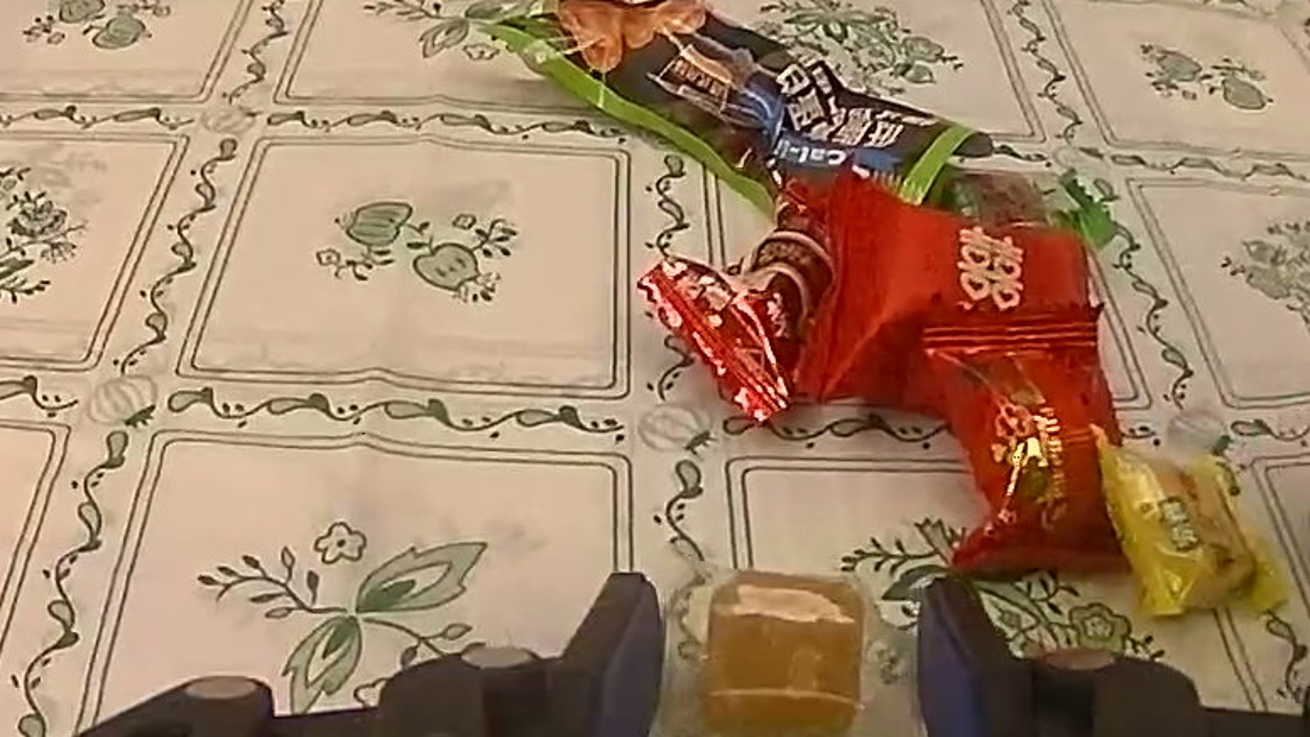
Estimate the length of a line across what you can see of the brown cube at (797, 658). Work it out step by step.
True size ≈ 2.1 cm
Endpoints: (697, 658), (864, 658)
Apparent size = 864 - 697 = 167 px
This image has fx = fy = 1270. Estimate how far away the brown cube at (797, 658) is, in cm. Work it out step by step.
Distance = focal length · true size / apparent size = 1270 · 2.1 / 167 = 16.0 cm
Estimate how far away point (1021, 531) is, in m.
0.199
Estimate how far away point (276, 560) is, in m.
0.186
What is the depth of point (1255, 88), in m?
0.339
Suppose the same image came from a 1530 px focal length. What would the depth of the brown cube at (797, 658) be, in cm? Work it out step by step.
Distance = focal length · true size / apparent size = 1530 · 2.1 / 167 = 19.2 cm
